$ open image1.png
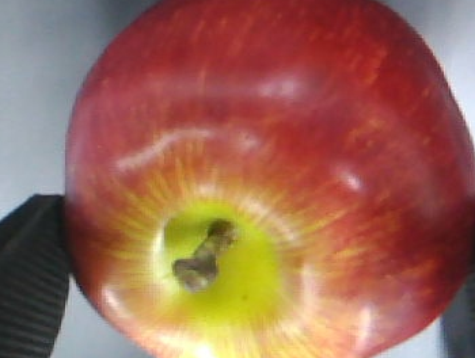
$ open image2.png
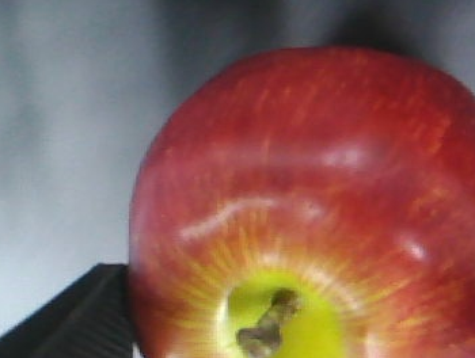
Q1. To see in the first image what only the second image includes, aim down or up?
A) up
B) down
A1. A) up

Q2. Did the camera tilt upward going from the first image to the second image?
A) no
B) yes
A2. B) yes

